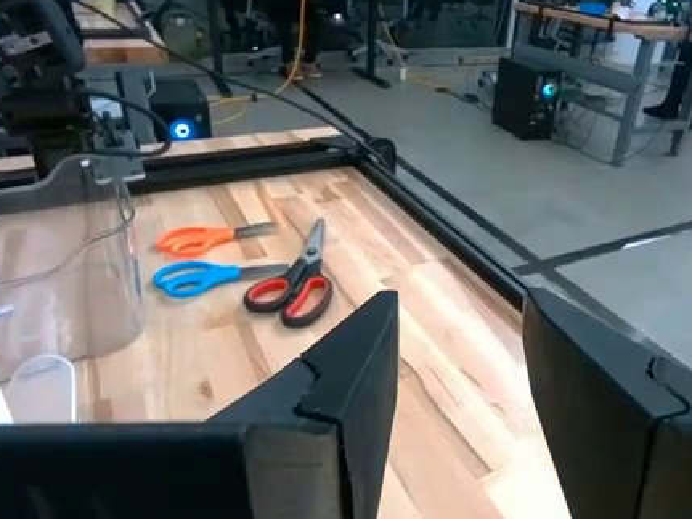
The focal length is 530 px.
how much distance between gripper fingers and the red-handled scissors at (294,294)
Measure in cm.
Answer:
I'd put it at 39.8 cm.
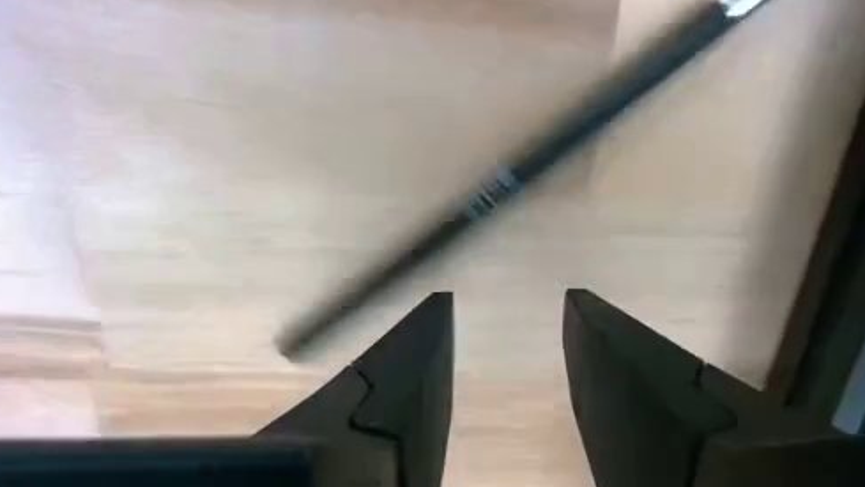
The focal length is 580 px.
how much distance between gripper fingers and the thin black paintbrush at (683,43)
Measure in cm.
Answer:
I'd put it at 5.8 cm.
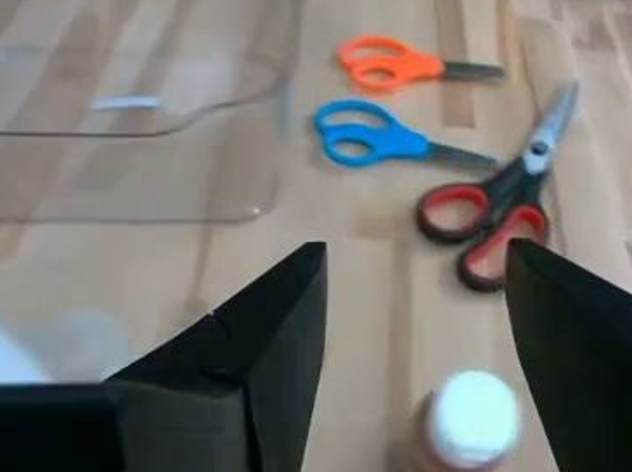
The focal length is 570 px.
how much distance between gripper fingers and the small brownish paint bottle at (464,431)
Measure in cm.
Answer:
I'd put it at 9.4 cm.
